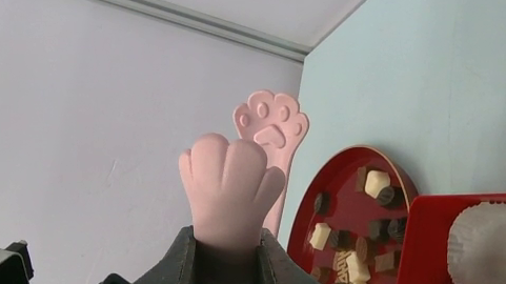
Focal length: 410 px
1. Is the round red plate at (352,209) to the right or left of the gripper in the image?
right
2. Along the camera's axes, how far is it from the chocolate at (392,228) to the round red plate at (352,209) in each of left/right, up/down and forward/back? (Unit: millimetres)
left by 9; up by 15; forward by 115
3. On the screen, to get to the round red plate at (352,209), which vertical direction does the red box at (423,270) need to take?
up
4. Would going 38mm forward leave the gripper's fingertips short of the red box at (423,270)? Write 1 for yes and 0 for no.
1
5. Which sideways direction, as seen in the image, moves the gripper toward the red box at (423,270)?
right
